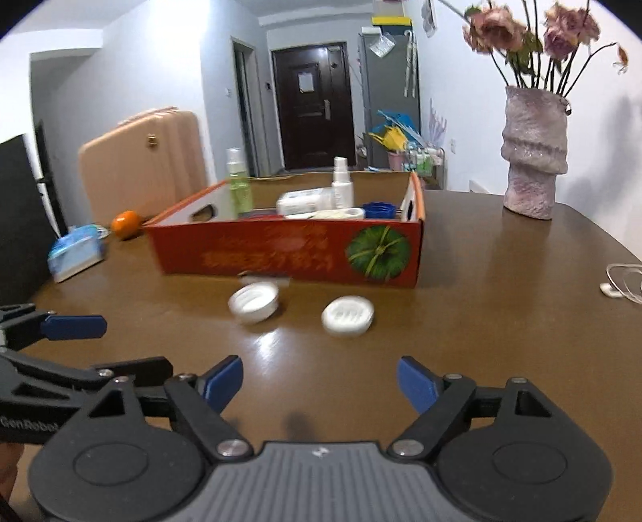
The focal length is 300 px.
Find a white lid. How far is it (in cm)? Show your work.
Position in the image: (351, 314)
Edges: (322, 316), (373, 316)
Apparent size = 373 - 322 = 51 px
Actual size: about 4.3 cm
Distance from the camera = focal length * actual size / apparent size = 300 * 4.3 / 51 = 25.3 cm
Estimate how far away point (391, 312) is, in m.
0.260
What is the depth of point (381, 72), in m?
2.323
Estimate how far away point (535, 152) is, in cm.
37.0
